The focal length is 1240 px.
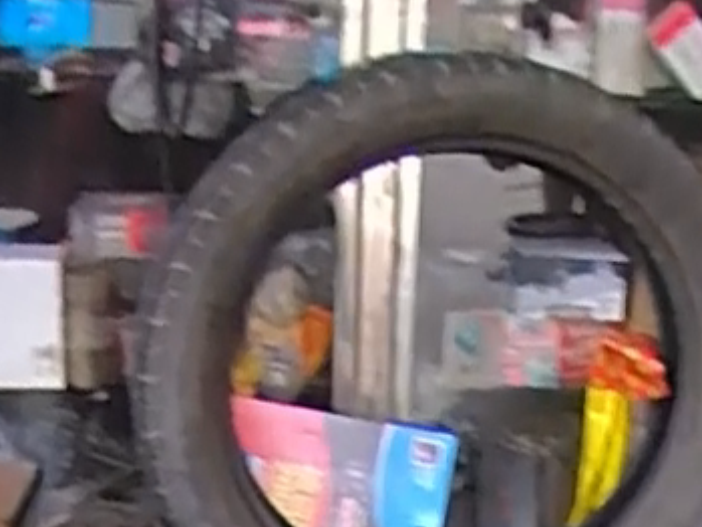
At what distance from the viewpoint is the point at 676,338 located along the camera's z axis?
1.144 m

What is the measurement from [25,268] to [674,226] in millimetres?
621

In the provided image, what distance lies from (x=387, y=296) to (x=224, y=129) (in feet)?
0.740

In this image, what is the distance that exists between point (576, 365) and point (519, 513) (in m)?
0.162

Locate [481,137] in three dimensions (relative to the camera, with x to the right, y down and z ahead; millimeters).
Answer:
(117, -112, 1110)

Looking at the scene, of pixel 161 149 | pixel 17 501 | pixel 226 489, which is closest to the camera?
pixel 17 501

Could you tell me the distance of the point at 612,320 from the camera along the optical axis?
1.224 meters

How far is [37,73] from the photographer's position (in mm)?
1215

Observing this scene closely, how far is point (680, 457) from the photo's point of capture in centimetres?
114.7

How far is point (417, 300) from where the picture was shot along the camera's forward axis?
4.135ft

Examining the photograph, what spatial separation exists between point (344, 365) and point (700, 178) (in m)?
0.431

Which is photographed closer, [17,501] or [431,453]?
[17,501]

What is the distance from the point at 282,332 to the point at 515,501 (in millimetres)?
294

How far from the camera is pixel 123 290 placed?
129.4 cm

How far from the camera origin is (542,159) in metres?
1.120

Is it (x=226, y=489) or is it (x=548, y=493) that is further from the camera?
(x=548, y=493)

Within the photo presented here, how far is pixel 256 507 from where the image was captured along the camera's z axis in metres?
1.098

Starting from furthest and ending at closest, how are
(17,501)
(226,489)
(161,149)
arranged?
(161,149), (226,489), (17,501)

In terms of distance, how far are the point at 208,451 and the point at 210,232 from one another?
0.610 feet

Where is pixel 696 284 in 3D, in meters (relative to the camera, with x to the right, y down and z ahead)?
(0.336, 0.020, 1.188)

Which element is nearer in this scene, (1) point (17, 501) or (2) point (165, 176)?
(1) point (17, 501)

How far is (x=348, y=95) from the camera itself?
109.8 cm

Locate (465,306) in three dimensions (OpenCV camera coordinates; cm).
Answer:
(11.9, 4.5, 128.4)
